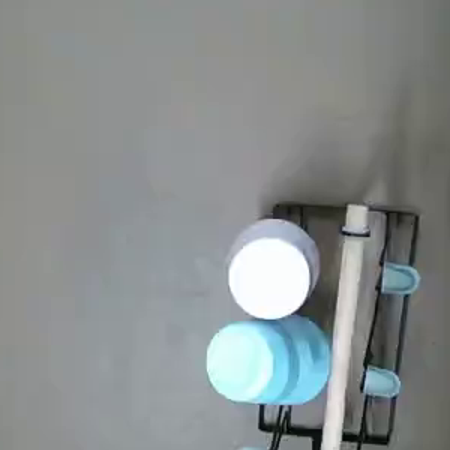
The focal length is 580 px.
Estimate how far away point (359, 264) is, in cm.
37.7
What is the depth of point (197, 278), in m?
0.57
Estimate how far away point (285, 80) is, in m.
0.53
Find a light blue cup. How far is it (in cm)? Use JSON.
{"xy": [261, 360], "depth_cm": 40.8}
